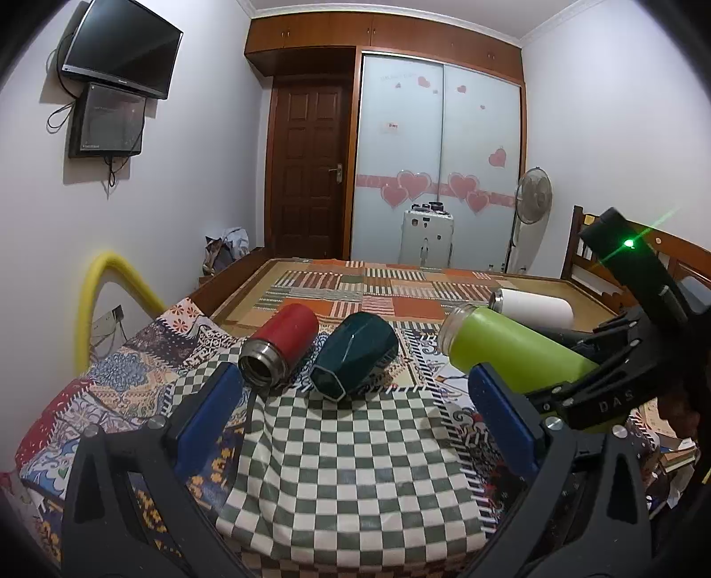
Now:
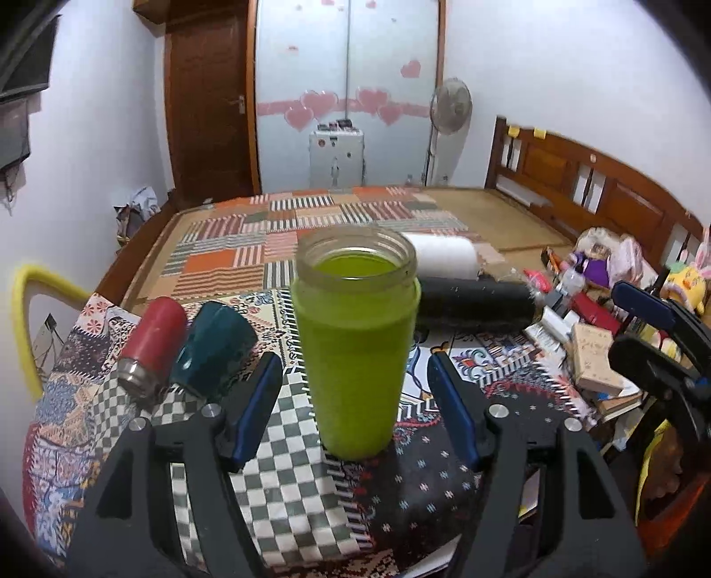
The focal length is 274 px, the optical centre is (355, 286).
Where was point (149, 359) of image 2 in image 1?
[284, 347]
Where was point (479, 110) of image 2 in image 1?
[558, 202]
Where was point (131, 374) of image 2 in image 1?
[262, 354]
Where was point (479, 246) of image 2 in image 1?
hidden
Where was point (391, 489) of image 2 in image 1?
[517, 487]
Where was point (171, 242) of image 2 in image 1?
[264, 282]
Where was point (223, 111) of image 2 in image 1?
[321, 177]
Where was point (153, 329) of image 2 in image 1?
[292, 324]
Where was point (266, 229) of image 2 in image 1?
[362, 290]
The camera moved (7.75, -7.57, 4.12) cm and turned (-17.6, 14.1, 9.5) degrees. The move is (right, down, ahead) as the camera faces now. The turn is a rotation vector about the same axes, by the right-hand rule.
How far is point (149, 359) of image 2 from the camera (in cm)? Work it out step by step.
Same point in image 1: (284, 347)
Lens distortion: too large to triangulate
Estimated depth ≈ 21.3 cm
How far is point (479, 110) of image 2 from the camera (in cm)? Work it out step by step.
Same point in image 1: (558, 202)
Lens distortion: too large to triangulate
Estimated depth ≈ 148.6 cm
